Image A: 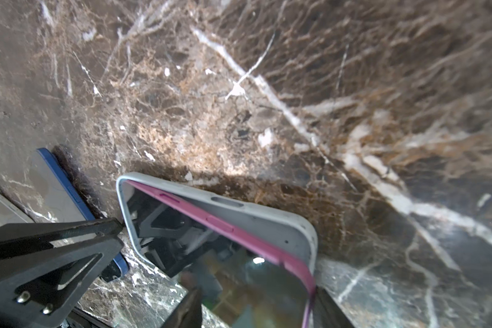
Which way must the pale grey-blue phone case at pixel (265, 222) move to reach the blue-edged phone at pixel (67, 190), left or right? Left.
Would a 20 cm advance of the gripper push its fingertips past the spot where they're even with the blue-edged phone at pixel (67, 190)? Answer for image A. Yes.
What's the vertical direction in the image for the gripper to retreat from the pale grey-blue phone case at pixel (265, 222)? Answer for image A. Down.
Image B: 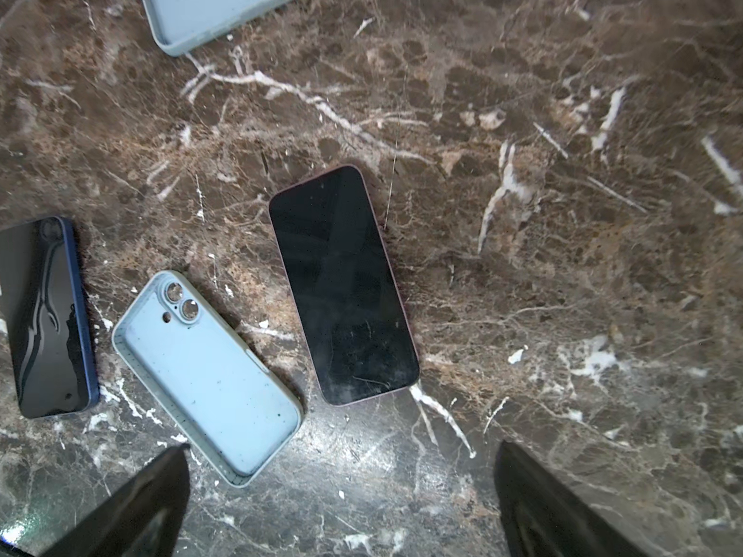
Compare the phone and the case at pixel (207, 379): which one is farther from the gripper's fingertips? The case.
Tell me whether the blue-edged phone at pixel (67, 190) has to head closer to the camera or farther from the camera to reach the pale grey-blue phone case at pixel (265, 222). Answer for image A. Closer.
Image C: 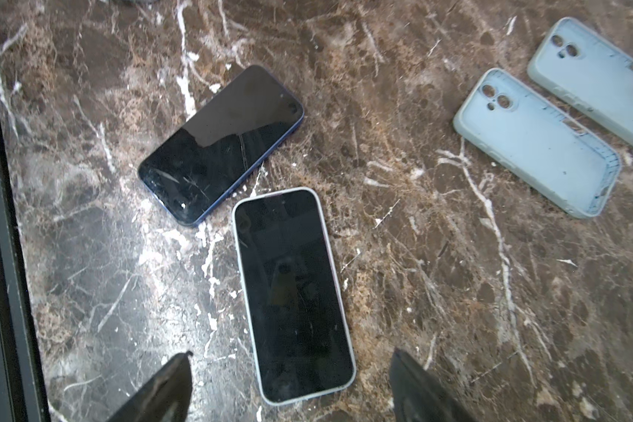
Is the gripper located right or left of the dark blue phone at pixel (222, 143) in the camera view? Right.
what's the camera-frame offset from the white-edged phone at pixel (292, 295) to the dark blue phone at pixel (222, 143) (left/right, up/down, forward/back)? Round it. 6 cm left; 12 cm up; 2 cm forward.
